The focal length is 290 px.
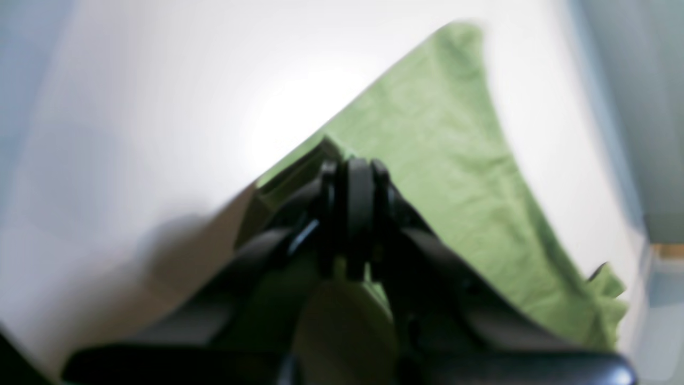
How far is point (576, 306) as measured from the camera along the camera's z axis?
0.399 m

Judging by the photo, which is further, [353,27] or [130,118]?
[353,27]

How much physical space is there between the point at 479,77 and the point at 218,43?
0.921ft

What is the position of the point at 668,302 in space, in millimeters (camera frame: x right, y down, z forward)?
(698, 233, 615)

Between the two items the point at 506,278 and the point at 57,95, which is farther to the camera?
the point at 506,278

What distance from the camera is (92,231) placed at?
0.141m

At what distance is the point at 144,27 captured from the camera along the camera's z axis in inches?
6.44

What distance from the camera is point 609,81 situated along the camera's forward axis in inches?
20.43

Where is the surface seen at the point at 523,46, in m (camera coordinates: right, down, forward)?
(0.248, -0.210, 0.406)

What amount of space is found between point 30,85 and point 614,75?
0.746 m

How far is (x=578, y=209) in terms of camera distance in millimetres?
443

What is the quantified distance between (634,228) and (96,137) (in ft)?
2.756

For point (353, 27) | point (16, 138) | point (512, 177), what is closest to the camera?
point (16, 138)

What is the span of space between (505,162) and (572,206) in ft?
0.605

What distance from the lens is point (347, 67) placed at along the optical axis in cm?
24.0

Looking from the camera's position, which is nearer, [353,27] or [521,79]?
[353,27]

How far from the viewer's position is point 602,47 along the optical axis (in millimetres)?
496

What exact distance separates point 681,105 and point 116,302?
30.81 inches

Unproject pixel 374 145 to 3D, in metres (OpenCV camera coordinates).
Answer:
(0.023, -0.042, 0.247)

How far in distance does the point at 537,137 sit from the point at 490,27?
161mm

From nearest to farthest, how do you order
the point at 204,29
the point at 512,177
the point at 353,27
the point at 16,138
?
the point at 16,138, the point at 204,29, the point at 353,27, the point at 512,177

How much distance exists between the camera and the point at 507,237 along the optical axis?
0.328 meters

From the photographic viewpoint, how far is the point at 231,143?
18.2 cm
